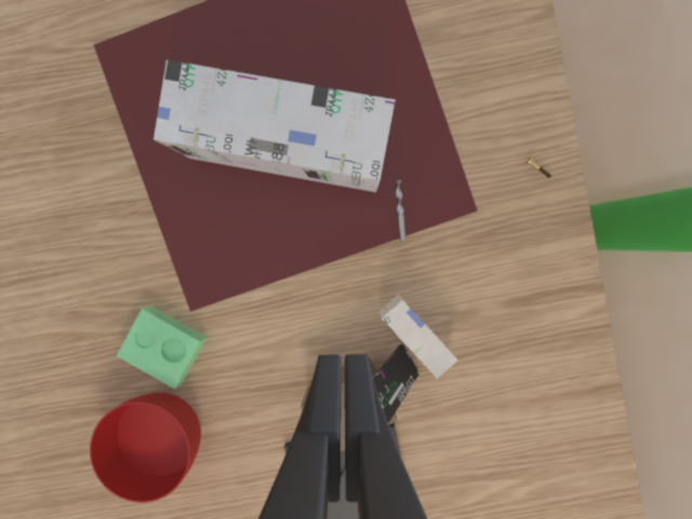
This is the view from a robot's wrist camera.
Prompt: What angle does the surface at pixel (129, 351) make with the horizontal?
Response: 0°

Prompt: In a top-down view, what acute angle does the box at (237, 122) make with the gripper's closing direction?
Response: 11°

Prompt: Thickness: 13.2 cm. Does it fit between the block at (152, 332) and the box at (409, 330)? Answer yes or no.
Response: yes

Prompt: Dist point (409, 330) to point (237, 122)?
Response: 27.3 cm

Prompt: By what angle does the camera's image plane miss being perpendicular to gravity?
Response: 3°

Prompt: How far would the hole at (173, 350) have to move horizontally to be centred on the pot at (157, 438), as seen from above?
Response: 11.0 cm

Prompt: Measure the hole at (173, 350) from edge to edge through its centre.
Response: 3.0 cm

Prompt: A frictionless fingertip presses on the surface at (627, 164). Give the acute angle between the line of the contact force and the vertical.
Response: 90°

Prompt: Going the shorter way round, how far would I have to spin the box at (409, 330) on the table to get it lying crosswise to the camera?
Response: 47°

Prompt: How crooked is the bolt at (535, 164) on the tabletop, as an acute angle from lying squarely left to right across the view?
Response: 39°

